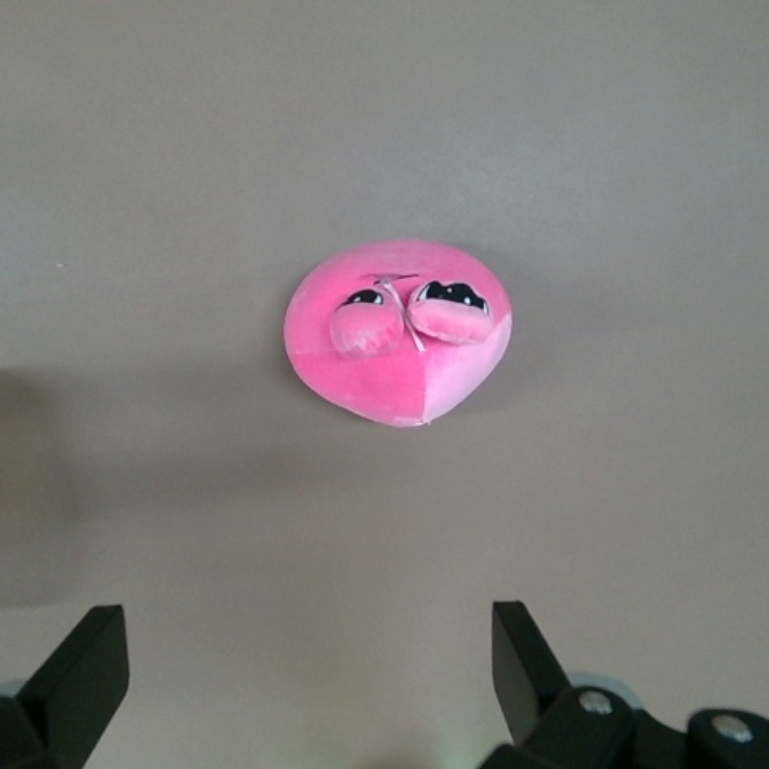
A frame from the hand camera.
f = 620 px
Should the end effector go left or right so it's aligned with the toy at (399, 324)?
Right
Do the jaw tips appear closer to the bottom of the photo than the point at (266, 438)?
Yes
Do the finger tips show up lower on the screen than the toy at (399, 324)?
Yes
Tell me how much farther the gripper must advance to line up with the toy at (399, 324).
0.249m
